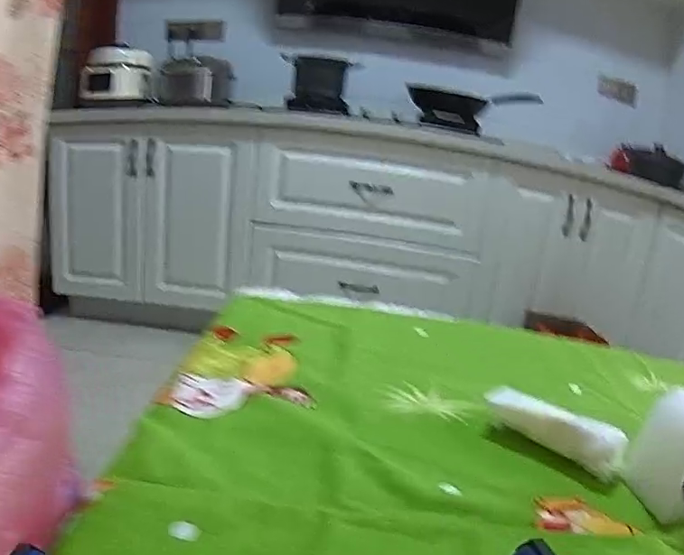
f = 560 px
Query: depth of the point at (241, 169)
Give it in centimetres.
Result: 175.4 cm
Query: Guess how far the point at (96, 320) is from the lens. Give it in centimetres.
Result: 198.6 cm
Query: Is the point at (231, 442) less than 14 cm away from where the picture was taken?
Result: No
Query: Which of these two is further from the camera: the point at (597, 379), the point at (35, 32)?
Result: The point at (35, 32)
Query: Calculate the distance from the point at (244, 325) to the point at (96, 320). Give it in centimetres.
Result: 173.4 cm
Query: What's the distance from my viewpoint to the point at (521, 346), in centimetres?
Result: 51.2 cm
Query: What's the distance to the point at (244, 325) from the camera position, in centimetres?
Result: 47.8 cm
